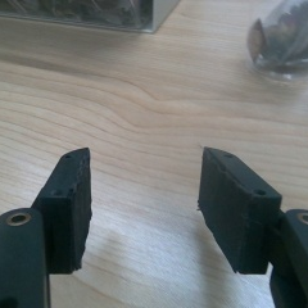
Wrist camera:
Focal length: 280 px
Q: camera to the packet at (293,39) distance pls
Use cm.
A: The depth is 15.8 cm.
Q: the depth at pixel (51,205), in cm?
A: Roughly 6.8 cm from the viewpoint.
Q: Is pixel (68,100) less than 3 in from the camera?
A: no
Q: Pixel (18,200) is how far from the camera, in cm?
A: 13.3 cm.
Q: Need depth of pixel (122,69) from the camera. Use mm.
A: 196 mm from the camera.
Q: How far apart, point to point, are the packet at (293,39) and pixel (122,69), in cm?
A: I'd say 10.4 cm.
